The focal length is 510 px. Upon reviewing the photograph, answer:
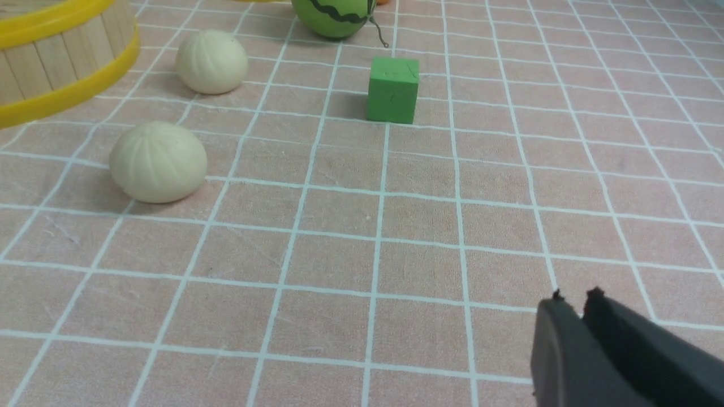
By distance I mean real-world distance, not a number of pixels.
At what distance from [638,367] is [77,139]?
358 millimetres

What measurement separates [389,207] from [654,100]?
0.863ft

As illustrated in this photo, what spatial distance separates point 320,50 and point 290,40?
3.2 centimetres

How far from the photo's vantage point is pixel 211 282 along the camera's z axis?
0.886ft

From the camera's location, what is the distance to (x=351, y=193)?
0.325 metres

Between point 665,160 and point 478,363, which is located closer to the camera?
point 478,363

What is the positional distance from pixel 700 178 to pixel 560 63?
6.48 inches

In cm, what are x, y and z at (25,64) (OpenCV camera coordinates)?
(-22.0, -9.5, 33.6)

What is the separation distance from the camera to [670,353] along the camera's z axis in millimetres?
91

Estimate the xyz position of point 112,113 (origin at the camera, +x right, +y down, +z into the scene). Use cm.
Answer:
(-18.0, -7.0, 37.2)

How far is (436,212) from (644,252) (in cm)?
12.2

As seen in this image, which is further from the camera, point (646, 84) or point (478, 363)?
point (646, 84)

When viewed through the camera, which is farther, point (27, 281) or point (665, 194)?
point (665, 194)

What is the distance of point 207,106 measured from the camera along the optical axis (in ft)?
1.263

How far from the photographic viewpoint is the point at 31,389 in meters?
0.224

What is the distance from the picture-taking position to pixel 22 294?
0.259 metres

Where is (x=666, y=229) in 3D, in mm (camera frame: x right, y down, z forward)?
(186, 12, 315)

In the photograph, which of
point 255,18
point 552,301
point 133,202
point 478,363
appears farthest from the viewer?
point 255,18

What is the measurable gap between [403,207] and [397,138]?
0.071m

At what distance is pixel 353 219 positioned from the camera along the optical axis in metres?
0.309

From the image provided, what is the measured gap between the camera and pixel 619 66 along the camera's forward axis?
465 millimetres

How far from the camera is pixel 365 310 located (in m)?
0.262

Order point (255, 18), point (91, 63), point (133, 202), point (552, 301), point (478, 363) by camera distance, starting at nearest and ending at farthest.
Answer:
1. point (552, 301)
2. point (478, 363)
3. point (133, 202)
4. point (91, 63)
5. point (255, 18)
